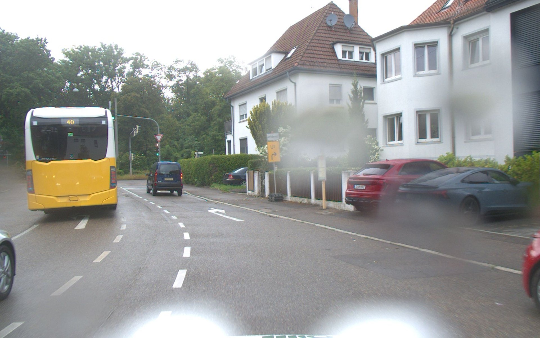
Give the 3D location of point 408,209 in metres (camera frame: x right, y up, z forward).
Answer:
(3.43, -1.04, 11.58)

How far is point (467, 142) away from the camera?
2067 cm

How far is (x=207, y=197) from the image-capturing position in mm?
24266

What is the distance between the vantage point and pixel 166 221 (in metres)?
13.5

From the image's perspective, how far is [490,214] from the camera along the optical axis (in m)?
11.8

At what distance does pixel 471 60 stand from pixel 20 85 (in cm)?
5633

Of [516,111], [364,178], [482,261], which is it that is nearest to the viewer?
[482,261]

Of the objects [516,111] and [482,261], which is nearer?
[482,261]

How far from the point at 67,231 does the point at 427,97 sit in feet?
54.8

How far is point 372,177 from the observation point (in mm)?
13432

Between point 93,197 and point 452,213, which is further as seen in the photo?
point 93,197

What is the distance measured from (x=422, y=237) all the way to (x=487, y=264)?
2624 millimetres

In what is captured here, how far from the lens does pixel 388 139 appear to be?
23.5 meters

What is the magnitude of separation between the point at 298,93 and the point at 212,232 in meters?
20.8

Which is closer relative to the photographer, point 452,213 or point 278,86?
point 452,213

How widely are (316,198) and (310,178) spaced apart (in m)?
0.91

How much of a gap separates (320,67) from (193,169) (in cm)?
1197

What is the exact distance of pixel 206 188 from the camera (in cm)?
3105

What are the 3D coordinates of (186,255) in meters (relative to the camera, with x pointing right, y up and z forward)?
(-1.59, -1.53, 8.22)

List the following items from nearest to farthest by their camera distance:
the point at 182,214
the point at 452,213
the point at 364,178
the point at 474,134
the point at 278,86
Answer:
the point at 452,213 < the point at 364,178 < the point at 182,214 < the point at 474,134 < the point at 278,86

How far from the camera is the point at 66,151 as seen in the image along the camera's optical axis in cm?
1365

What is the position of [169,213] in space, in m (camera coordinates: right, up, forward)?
(-3.59, -1.54, 15.53)

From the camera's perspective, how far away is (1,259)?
17.7 ft
